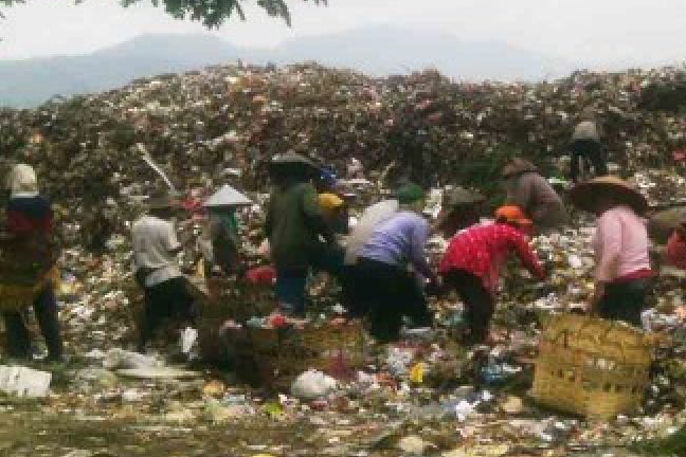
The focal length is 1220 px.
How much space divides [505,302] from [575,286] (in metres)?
0.65

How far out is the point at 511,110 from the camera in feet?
52.9

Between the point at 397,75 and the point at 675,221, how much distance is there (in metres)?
7.80

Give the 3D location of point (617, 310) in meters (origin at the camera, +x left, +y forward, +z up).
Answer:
(-1.75, 7.77, -0.52)

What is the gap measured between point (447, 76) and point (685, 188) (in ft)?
16.4

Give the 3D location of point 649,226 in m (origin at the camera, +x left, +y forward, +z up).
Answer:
(-3.00, 11.87, 0.02)

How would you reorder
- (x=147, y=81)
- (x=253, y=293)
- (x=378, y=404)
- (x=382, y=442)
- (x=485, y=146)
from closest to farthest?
(x=382, y=442) → (x=378, y=404) → (x=253, y=293) → (x=485, y=146) → (x=147, y=81)

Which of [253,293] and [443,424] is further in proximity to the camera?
[253,293]

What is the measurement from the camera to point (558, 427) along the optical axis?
6.74m

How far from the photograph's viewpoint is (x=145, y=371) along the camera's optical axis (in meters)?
9.18

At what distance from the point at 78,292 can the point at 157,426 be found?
5.86 meters

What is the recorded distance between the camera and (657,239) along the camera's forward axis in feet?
38.6

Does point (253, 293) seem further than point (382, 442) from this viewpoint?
Yes

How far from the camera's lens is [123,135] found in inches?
660

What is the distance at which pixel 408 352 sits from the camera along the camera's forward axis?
28.4ft

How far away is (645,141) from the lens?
15.7m

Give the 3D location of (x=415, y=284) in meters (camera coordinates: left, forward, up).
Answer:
(-0.54, 9.11, -0.41)

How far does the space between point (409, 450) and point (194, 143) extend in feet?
34.9

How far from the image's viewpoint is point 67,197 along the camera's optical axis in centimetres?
1601

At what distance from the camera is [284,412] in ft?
25.2

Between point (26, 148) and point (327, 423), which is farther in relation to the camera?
point (26, 148)

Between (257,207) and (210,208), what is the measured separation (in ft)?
12.8

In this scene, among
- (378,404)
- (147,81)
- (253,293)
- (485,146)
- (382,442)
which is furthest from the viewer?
(147,81)
